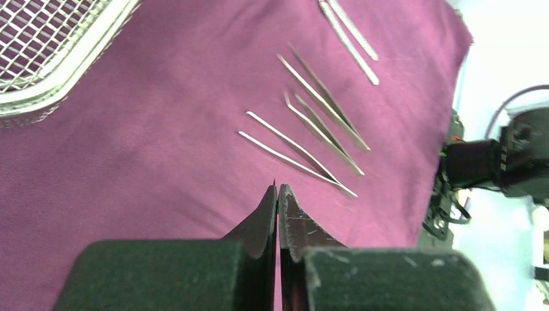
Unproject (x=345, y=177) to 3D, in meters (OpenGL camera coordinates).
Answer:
(0.064, -0.021, -0.269)

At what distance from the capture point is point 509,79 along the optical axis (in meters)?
0.594

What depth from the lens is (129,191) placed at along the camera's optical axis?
0.509 ft

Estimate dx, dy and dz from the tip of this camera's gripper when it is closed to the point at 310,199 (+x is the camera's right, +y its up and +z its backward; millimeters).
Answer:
(27, -18, -90)

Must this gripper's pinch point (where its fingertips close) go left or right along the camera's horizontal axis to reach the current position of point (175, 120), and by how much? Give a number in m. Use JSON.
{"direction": "left", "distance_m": 0.065}

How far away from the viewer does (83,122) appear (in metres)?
0.145

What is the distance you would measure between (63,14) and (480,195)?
58.4 cm

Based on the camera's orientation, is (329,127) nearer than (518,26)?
Yes

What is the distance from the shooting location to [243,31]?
21.3 centimetres

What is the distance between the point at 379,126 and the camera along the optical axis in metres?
0.314

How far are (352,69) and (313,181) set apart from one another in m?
0.133

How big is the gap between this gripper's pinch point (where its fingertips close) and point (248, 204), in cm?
5.9

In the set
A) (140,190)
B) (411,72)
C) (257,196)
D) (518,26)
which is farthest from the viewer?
(518,26)

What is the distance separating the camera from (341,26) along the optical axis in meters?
0.289

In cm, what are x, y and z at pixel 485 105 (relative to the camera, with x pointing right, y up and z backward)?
(40.5, 9.7, -54.4)

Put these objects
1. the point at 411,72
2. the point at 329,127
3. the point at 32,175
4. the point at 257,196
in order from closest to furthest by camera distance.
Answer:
the point at 32,175 < the point at 257,196 < the point at 329,127 < the point at 411,72

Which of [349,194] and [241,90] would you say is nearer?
[241,90]

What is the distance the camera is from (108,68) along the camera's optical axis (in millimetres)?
154

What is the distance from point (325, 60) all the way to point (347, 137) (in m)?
0.077

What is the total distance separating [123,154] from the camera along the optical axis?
0.155 meters

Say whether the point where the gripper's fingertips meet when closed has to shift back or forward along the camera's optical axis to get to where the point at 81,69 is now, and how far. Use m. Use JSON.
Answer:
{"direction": "back", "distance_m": 0.059}

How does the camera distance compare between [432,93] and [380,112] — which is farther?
[432,93]

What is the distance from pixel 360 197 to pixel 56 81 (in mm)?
255

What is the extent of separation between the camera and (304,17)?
25.6 centimetres

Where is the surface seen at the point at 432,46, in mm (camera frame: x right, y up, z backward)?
(233, 165, -420)

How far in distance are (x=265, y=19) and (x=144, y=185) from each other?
6.26 inches

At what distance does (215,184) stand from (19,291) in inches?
4.15
